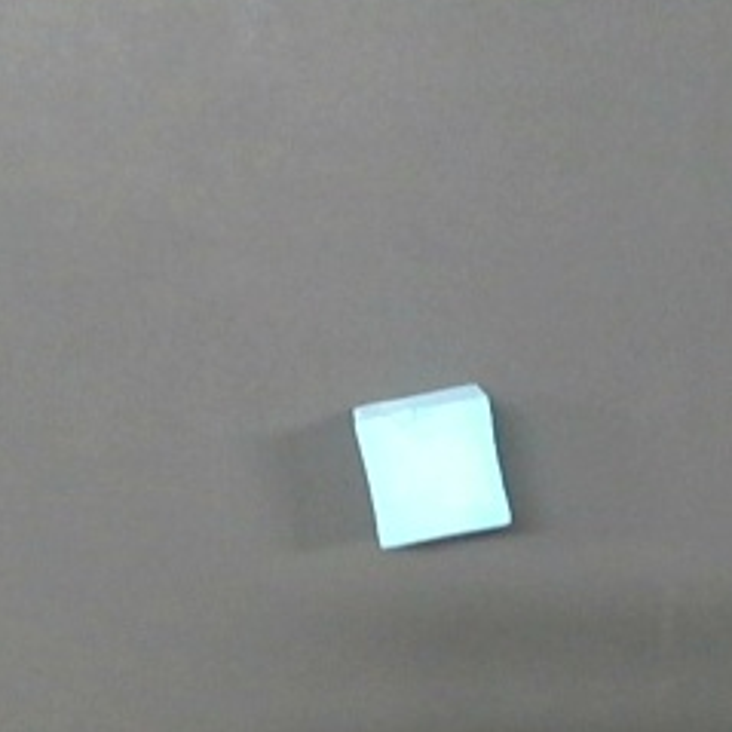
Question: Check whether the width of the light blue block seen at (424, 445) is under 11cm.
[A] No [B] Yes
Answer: [B]

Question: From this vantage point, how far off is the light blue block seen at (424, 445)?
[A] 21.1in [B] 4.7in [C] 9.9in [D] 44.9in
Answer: [A]

